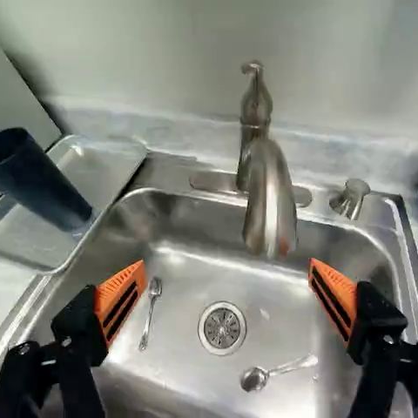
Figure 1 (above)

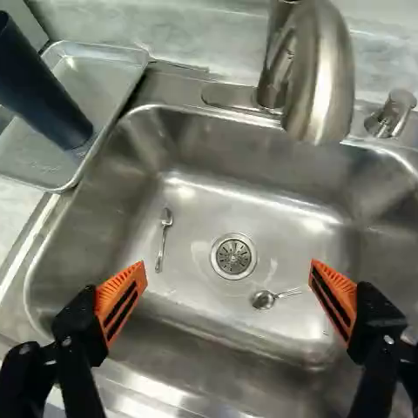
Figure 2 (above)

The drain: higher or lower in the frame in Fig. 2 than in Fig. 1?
higher
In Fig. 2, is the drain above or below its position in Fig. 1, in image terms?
above
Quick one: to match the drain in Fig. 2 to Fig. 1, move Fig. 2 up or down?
down
